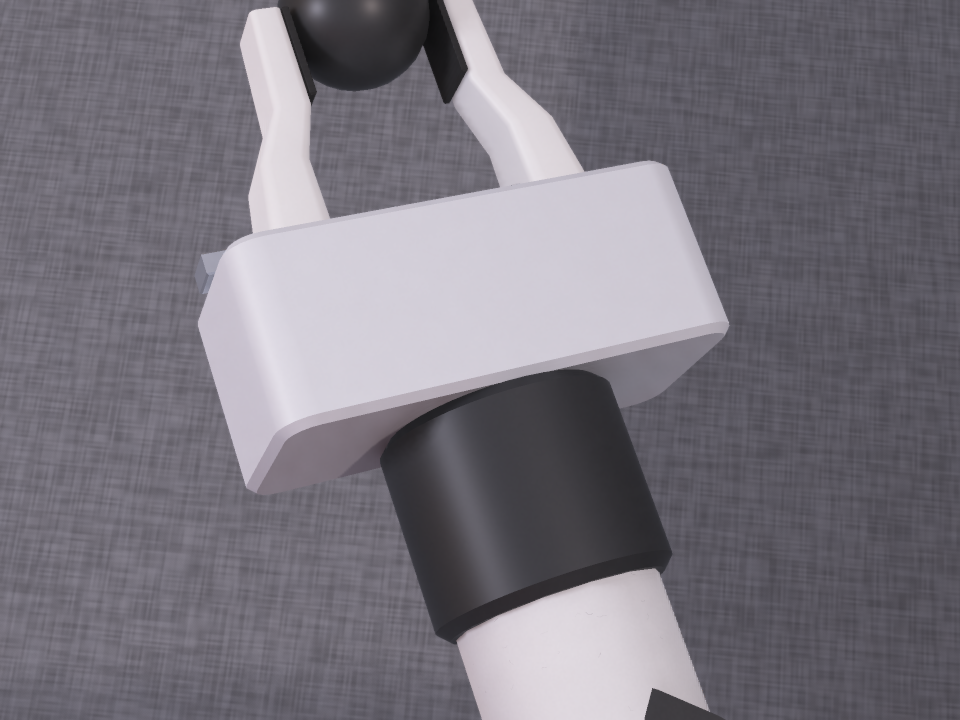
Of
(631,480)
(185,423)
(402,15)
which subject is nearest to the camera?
(631,480)

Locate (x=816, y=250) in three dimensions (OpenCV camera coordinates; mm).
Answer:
(287, -93, 1414)

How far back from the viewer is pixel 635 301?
41.0 cm

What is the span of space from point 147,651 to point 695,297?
96.3cm

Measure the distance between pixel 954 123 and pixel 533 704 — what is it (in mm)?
1187

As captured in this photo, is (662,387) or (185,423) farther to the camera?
(185,423)

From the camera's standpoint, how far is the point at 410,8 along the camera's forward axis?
1.438 ft

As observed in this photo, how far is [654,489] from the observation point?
52.79 inches

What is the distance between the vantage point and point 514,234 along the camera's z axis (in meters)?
0.407

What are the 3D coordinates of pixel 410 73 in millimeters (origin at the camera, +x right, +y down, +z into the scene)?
(-62, -254, 1469)

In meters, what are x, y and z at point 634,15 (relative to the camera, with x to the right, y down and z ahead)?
(0.139, -0.310, 1.491)

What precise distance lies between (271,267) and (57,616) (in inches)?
38.79

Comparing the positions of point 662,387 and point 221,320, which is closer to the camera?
point 221,320

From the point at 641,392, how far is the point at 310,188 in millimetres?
107

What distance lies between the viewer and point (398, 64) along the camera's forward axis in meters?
0.444

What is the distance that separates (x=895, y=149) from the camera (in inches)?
56.98

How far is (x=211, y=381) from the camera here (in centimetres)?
136.9

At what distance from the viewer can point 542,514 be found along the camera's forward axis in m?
0.381

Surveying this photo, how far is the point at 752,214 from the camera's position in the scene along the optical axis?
4.675 feet

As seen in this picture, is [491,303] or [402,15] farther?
[402,15]

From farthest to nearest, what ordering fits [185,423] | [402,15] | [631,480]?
[185,423]
[402,15]
[631,480]

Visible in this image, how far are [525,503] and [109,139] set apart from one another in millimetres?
1136

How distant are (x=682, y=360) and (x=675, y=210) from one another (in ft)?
0.129
